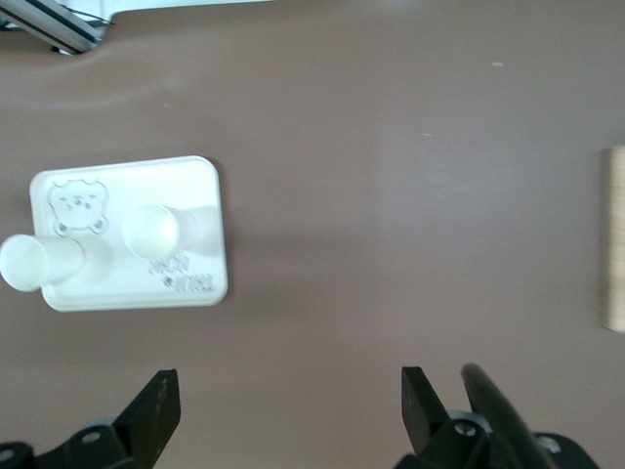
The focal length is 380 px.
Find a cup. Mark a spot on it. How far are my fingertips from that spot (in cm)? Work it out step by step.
Where the fingertips would meet: at (289, 373), depth ≈ 16.4 cm
Cup: at (33, 261), depth ≈ 51.7 cm
Forward = object depth − fingertip depth = 51.7 − 16.4 = 35.3 cm
Right of the fingertips ≈ -37.7 cm
Down from the fingertips ≈ -2.5 cm
Distance = √(forward² + right² + down²) = √(35.3² + (-37.7)² + (-2.5)²) = 51.7 cm
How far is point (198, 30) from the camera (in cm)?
55.1
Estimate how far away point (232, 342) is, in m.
0.574
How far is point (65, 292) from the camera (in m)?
0.606
